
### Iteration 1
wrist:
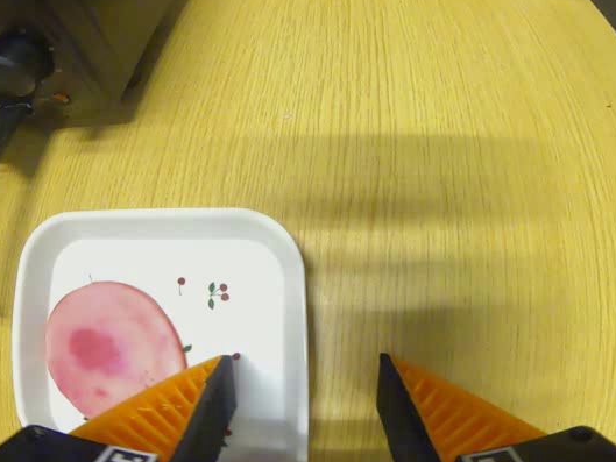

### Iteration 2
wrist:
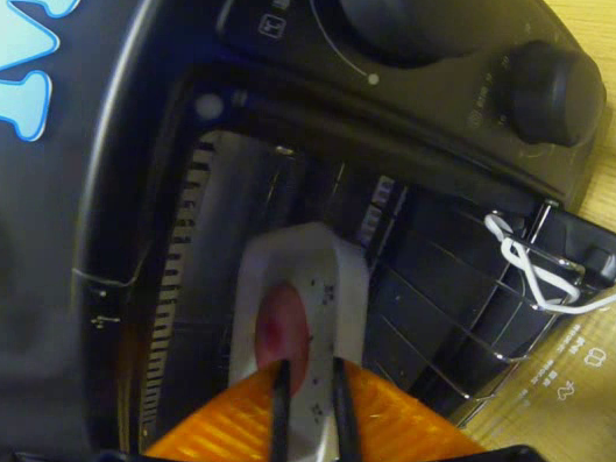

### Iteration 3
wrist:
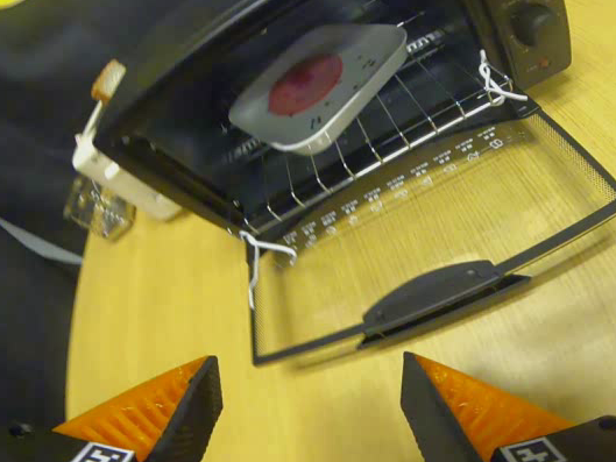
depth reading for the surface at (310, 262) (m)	0.326
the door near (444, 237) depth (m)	0.266
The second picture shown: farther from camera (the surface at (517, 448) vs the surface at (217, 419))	surface at (217, 419)
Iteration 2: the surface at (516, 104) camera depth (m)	0.101
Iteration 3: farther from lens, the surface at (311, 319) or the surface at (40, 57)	surface at (40, 57)
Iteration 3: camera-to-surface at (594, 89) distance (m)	0.237
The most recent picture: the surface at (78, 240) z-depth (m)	0.873
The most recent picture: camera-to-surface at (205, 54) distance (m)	0.190
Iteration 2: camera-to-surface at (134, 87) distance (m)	0.062
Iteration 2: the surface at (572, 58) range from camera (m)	0.083
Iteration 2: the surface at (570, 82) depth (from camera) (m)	0.085
